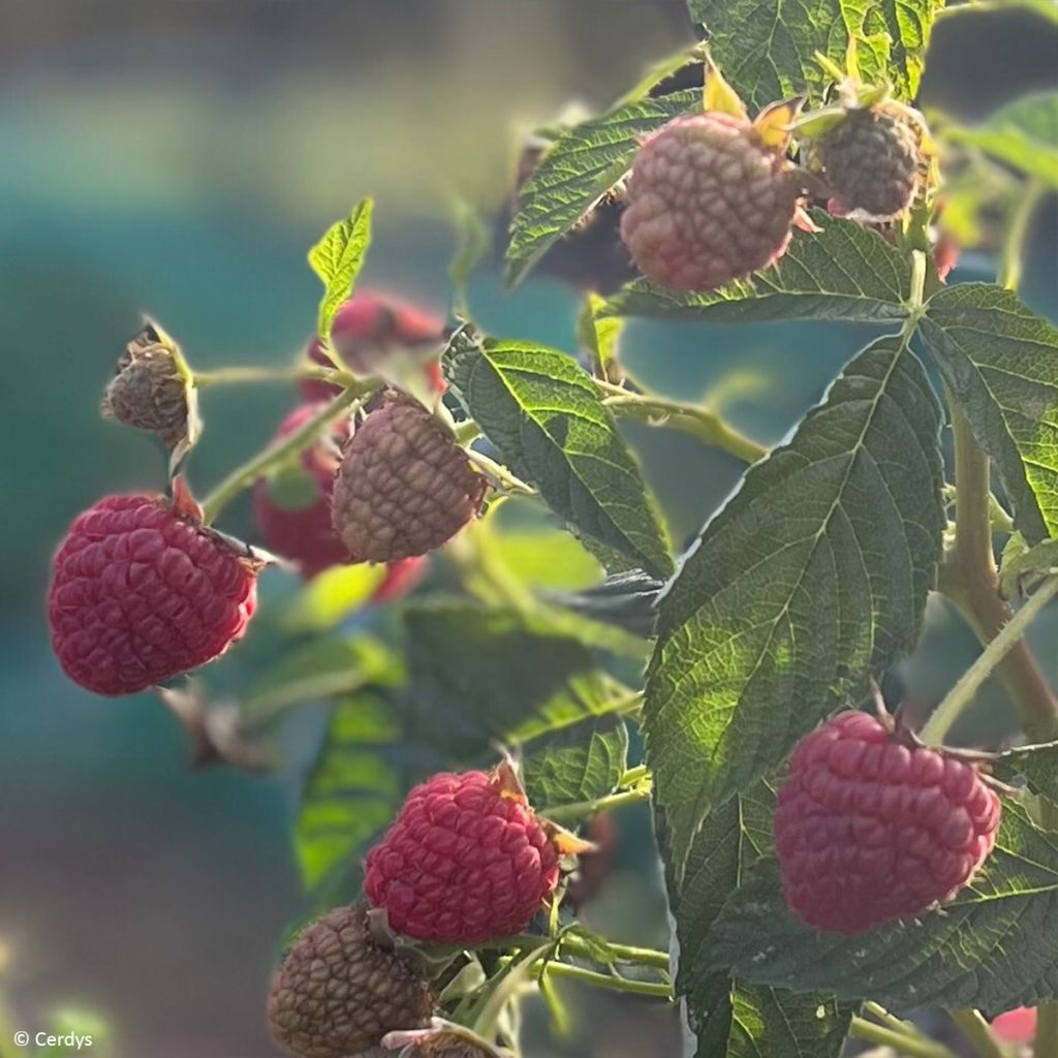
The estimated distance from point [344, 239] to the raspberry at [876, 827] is 75 mm.
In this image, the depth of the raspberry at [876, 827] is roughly 192 mm.
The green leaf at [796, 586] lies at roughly 196 mm from the camera.
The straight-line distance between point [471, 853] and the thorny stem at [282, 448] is 46 mm.
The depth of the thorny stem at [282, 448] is 228 mm.
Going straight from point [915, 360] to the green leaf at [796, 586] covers 23 mm.
